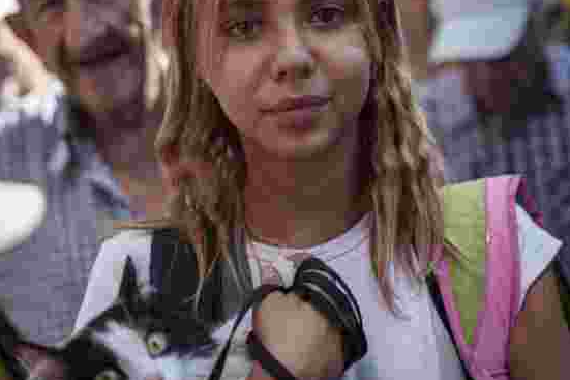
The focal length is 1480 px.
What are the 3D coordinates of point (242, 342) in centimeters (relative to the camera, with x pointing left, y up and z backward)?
(6, -22, -211)

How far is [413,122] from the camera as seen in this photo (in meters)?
2.59

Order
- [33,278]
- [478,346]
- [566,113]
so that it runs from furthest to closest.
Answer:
[566,113] > [33,278] > [478,346]

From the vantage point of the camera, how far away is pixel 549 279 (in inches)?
94.0

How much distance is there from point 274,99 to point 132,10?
142 centimetres

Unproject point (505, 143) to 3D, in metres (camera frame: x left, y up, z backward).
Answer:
(-0.74, 0.16, -4.99)

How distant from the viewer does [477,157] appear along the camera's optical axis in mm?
5003

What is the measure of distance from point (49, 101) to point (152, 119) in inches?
13.8

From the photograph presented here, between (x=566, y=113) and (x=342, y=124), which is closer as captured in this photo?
(x=342, y=124)

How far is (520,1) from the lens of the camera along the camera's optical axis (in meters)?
5.18

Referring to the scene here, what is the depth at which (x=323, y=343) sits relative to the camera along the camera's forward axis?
2.02 m

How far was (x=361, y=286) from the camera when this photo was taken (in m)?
2.38

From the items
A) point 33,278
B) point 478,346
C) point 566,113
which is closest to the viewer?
point 478,346

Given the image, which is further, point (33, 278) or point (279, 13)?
point (33, 278)

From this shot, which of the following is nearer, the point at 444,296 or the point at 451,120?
the point at 444,296

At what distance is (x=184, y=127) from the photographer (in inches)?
105

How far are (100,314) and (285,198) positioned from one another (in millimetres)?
432

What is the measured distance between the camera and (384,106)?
2.59 meters

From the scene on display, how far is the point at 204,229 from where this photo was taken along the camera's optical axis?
8.09ft

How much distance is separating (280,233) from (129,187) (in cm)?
132

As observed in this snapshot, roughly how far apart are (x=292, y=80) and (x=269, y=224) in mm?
261

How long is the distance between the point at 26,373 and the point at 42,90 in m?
3.18

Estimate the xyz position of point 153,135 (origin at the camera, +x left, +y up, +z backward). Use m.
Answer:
(0.34, 0.14, -3.82)
